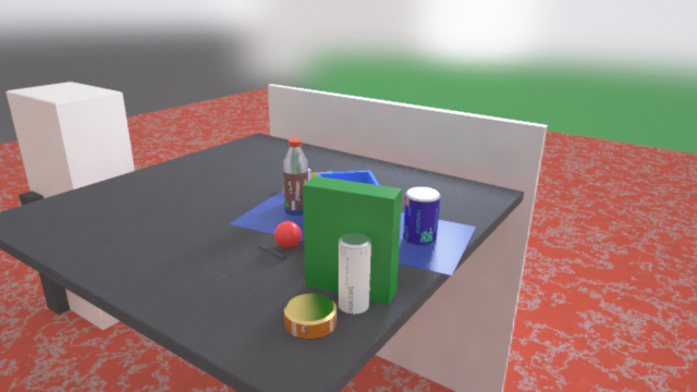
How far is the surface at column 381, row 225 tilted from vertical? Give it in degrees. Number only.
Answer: 0
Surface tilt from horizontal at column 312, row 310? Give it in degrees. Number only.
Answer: 0
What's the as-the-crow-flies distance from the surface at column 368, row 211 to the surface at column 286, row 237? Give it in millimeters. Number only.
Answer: 269
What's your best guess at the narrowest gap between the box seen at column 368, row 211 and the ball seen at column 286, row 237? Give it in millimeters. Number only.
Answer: 98
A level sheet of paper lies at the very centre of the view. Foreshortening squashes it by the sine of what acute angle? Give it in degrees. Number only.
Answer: 23
